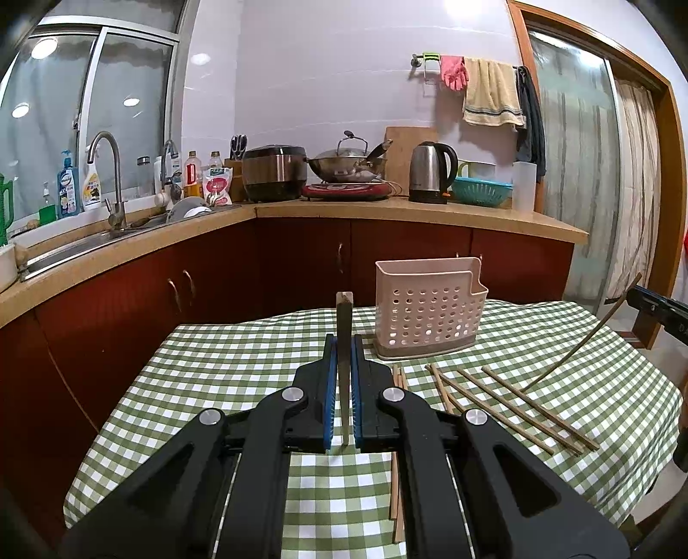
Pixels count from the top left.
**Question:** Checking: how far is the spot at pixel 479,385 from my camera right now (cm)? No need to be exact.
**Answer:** I'd say 33 cm.

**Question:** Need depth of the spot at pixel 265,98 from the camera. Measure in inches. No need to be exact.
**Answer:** 51 in or so.

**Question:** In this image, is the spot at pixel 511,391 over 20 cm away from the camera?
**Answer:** yes

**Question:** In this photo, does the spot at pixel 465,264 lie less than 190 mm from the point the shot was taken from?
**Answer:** no

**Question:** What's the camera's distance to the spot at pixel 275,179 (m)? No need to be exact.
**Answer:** 0.98 m, roughly.

